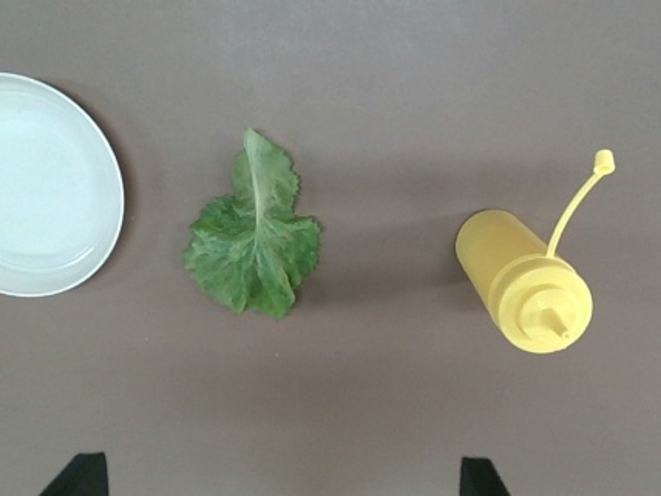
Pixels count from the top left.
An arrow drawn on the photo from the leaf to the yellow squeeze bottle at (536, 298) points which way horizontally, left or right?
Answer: right
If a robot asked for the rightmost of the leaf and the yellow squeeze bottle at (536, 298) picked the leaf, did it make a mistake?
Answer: yes
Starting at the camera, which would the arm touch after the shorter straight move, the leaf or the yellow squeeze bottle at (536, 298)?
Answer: the yellow squeeze bottle
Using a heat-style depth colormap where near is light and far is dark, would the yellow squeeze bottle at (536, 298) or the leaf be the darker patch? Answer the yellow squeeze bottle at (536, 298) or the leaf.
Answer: the leaf
